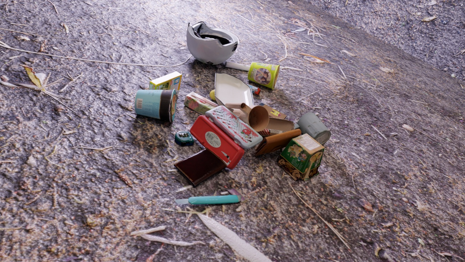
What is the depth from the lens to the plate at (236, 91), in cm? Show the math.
Edge pixels: (214, 92), (252, 92)
Physical size across the view ≈ 14.0 cm
Size in the image = 252 - 214 = 38 px
Focal length ≈ 330 px
Distance from the camera = focal length · physical size / size in the image = 330 · 14.0 / 38 = 121.6 cm
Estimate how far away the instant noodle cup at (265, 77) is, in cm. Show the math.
Edge pixels: (249, 69), (277, 78)
Physical size across the view ≈ 13.0 cm
Size in the image = √((277 - 249)² + (78 - 69)²) = 29 px
Distance from the camera = focal length · physical size / size in the image = 330 · 13.0 / 29 = 147.9 cm
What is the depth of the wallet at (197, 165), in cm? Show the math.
Edge pixels: (184, 176), (217, 156)
Physical size across the view ≈ 11.1 cm
Size in the image = √((217 - 184)² + (176 - 156)²) = 39 px
Distance from the camera = focal length · physical size / size in the image = 330 · 11.1 / 39 = 93.9 cm
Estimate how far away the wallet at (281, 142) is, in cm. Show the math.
Edge pixels: (257, 146), (301, 134)
Physical size across the view ≈ 14.5 cm
Size in the image = √((301 - 257)² + (146 - 134)²) = 46 px
Distance from the camera = focal length · physical size / size in the image = 330 · 14.5 / 46 = 104.0 cm
